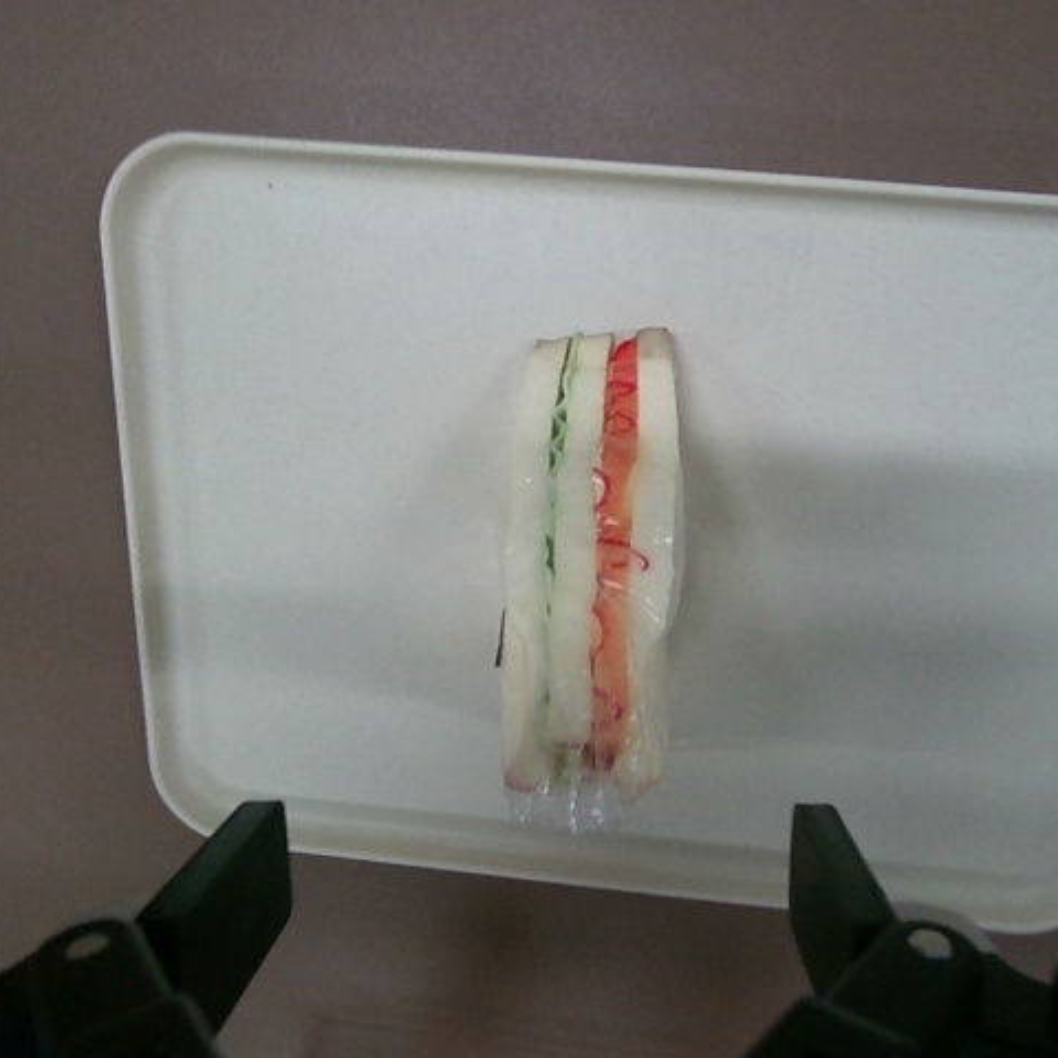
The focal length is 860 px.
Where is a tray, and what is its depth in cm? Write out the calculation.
Pixel: (957, 552)
Edge pixels: (646, 891), (701, 170)
Size in pixels = sqrt((701 - 646)**2 + (891 - 170)**2) = 723 px
True size ~ 26.7 cm
Distance = focal length * true size / size in pixels = 860 * 26.7 / 723 = 31.8 cm
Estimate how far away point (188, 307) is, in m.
0.293
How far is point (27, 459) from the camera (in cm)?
31.6
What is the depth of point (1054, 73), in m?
0.252
